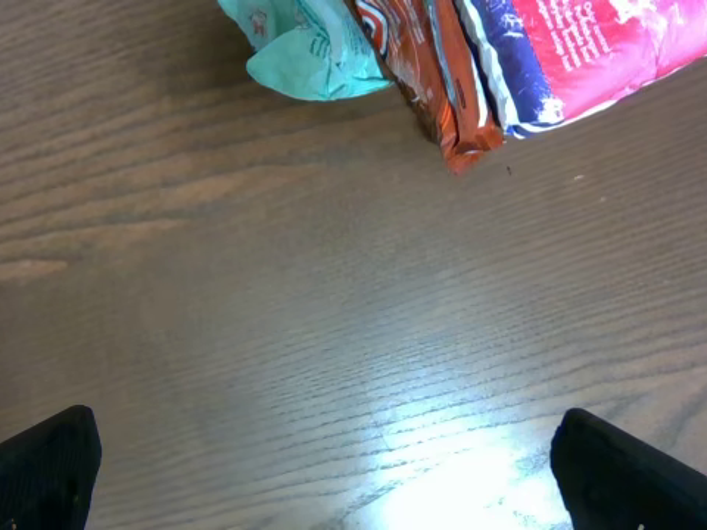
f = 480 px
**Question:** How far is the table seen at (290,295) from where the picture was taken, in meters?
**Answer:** 0.271

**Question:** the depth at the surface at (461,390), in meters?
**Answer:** 0.276

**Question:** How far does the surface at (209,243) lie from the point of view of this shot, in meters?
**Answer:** 0.268

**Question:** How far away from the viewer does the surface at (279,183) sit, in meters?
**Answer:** 0.267

